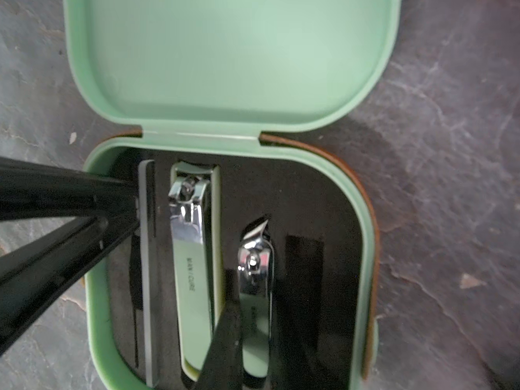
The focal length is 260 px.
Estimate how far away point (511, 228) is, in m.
0.075
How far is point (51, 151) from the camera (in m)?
0.133
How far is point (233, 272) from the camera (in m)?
0.095
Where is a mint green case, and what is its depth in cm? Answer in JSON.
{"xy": [224, 44], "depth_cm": 8.4}
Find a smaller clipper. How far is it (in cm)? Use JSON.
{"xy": [255, 249], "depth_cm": 8.7}
